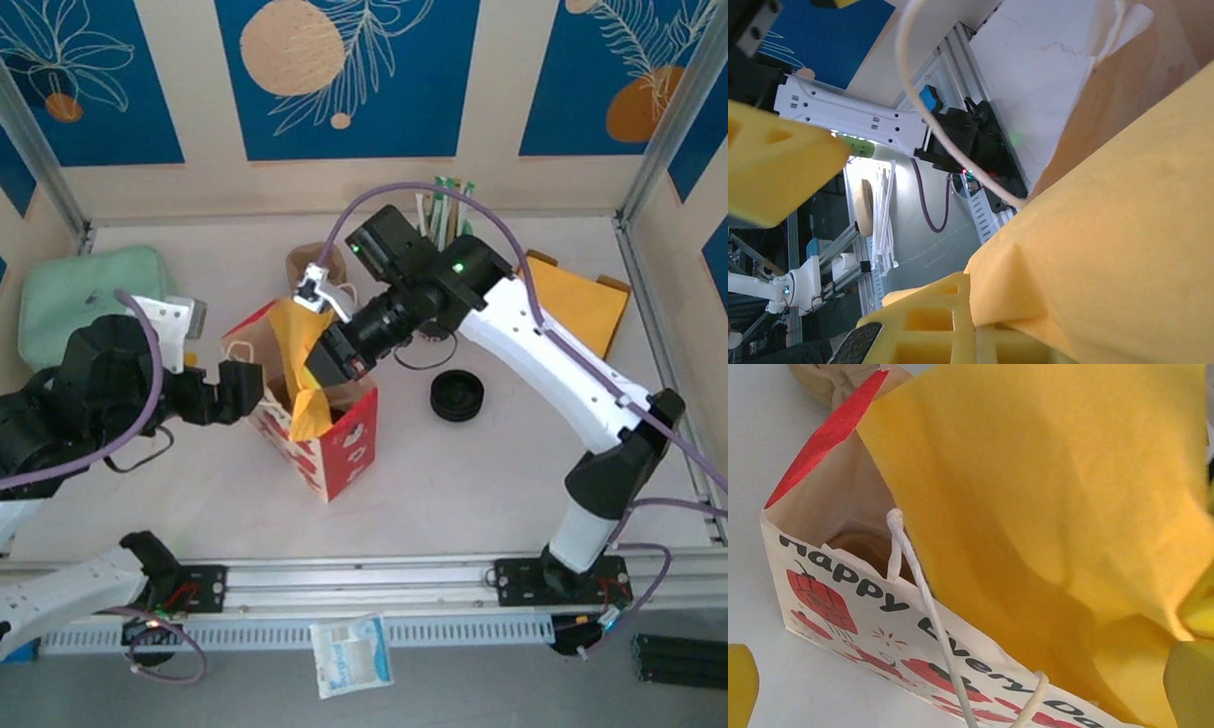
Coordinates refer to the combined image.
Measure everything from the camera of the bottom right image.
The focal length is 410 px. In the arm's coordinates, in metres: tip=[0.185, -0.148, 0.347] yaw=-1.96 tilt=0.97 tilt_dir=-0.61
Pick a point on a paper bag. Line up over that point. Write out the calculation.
Paper bag: pixel (859, 606)
Going straight down, the gripper lands at: (852, 714)
Gap right in the image ≈ -0.017 m
Gap up in the image ≈ 0.043 m
Image right, in the arm's axes = (cos(yaw), sin(yaw)) = (cos(-1.96), sin(-1.96)) = (-0.379, -0.925)
Image up, in the arm's axes = (-sin(yaw), cos(yaw)) = (0.925, -0.379)
Move = gap right × image right + gap up × image up = -0.017 × (-0.379, -0.925) + 0.043 × (0.925, -0.379) = (0.046, -0.001) m
Goal = tip + move = (0.185, -0.148) + (0.046, -0.001) = (0.231, -0.149) m
Distance to move = √(0.046² + (-0.001)²) = 0.046 m
Already lined up (within 0.02 m)? 0.046 ≥ 0.02, so no
